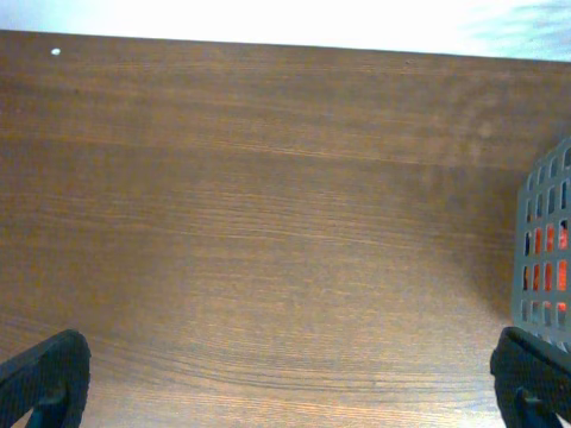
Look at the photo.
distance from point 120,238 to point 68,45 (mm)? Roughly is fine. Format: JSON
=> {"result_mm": 272}
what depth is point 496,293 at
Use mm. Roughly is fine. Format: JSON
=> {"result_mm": 424}
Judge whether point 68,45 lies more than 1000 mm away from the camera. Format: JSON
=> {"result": false}
